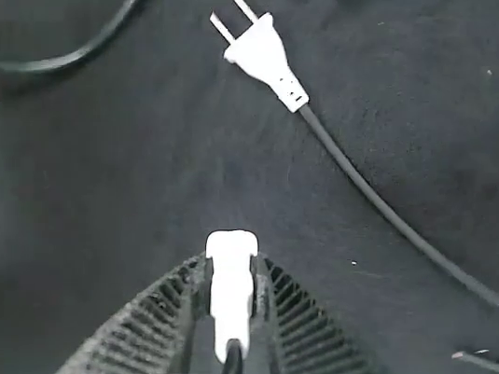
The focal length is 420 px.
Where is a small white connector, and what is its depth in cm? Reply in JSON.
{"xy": [231, 313], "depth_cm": 11.7}
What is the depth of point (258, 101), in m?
0.199
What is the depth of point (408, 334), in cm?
21.8
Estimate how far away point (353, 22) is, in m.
0.190
